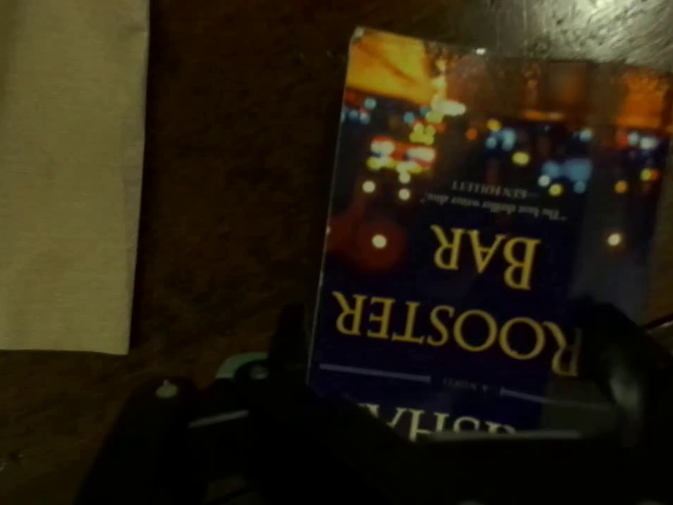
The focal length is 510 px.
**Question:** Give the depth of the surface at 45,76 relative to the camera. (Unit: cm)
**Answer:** approximately 20.4 centimeters

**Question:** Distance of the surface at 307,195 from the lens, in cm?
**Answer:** approximately 19.8 centimeters

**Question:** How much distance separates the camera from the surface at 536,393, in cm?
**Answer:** approximately 15.9 centimeters

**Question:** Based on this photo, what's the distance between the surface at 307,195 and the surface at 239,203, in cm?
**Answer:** approximately 2.7 centimeters

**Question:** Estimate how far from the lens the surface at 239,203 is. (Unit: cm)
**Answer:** approximately 20.1 centimeters

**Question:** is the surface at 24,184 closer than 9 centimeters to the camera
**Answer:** no

